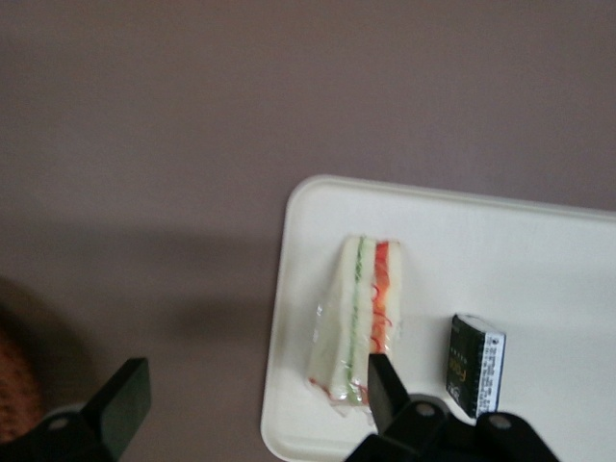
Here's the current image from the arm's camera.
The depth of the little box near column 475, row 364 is 29 cm.
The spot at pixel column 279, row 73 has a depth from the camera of 33 cm.
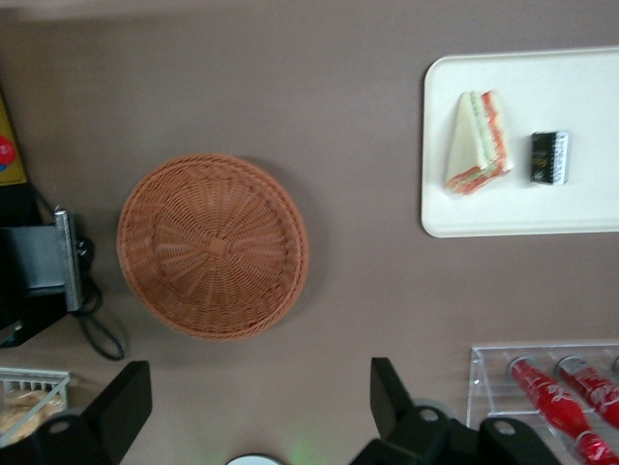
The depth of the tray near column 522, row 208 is 59 cm.
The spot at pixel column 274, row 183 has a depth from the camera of 54 cm.
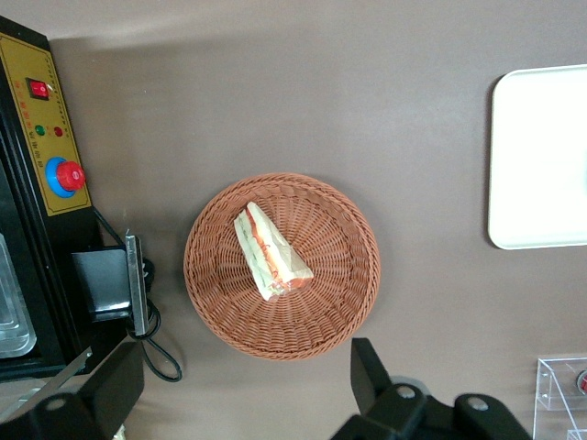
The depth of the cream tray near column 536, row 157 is 53 cm.
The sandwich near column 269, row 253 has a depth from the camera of 48 cm.
